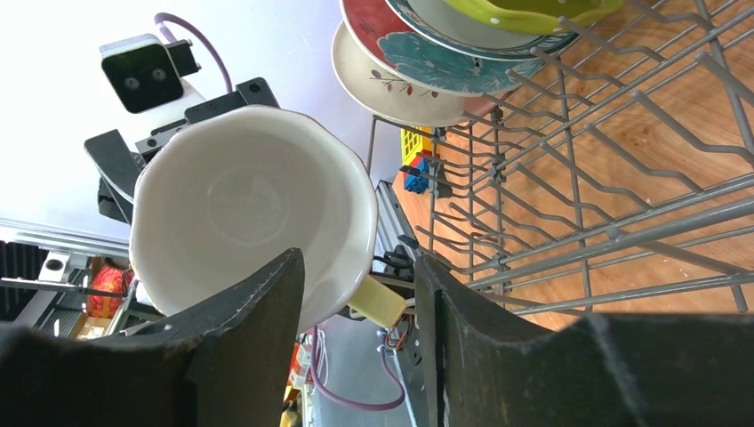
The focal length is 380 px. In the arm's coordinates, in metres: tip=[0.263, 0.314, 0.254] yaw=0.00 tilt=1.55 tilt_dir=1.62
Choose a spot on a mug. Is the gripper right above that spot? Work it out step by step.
Mug: pixel (255, 189)
Spot straight below the gripper: (714, 342)
Offset right in the picture ≈ -0.005 m
Offset up in the picture ≈ 0.023 m
Picture right, in the arm's axes = (cos(yaw), sin(yaw)) = (cos(0.00), sin(0.00)) = (1.000, 0.000)
Picture up, in the arm's axes = (-sin(yaw), cos(yaw)) = (0.000, 1.000)
Move = offset right · picture right + offset up · picture up = -0.005 · (1.000, 0.000) + 0.023 · (0.000, 1.000) = (-0.005, 0.023) m
New position = tip + move = (0.263, 0.314) + (-0.005, 0.023) = (0.258, 0.337) m
Distance to move = √((-0.005)² + 0.023²) = 0.024 m
Lined up (within 0.02 m)? 0.024 ≥ 0.02, so no
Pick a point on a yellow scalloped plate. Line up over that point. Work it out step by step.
Yellow scalloped plate: pixel (527, 17)
Spot straight below the gripper: (714, 342)
Offset right in the picture ≈ 0.046 m, ignoring height (the point only appears left of the landing spot because of the viewpoint)
Offset up in the picture ≈ 0.202 m
Picture right, in the arm's axes = (cos(yaw), sin(yaw)) = (cos(0.00), sin(0.00)) = (1.000, 0.000)
Picture up, in the arm's axes = (-sin(yaw), cos(yaw)) = (0.000, 1.000)
Move = offset right · picture right + offset up · picture up = 0.046 · (1.000, 0.000) + 0.202 · (0.000, 1.000) = (0.046, 0.202) m
New position = tip + move = (0.263, 0.314) + (0.046, 0.202) = (0.309, 0.516) m
Distance to move = √(0.046² + 0.202²) = 0.207 m
Lined up before the move (within 0.02 m)? 0.207 ≥ 0.02, so no
